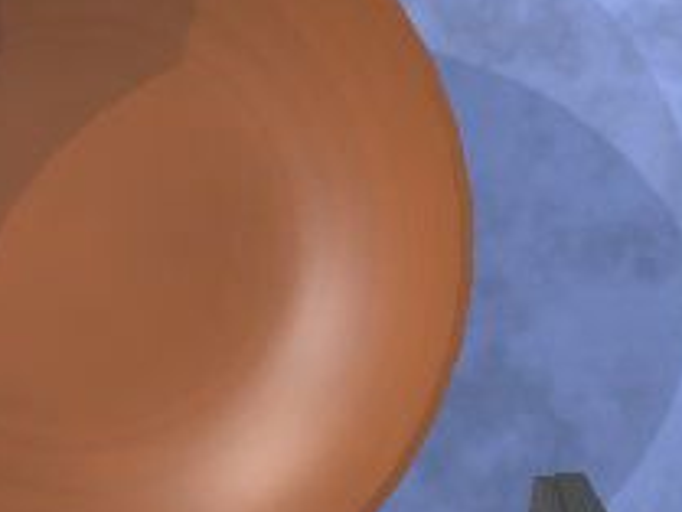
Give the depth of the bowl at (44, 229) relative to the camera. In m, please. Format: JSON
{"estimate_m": 0.231}
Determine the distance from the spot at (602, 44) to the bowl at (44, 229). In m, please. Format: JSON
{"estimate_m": 0.145}
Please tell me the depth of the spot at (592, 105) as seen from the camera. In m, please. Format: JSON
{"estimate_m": 0.241}
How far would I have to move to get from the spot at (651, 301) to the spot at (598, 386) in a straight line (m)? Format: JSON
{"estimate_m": 0.025}
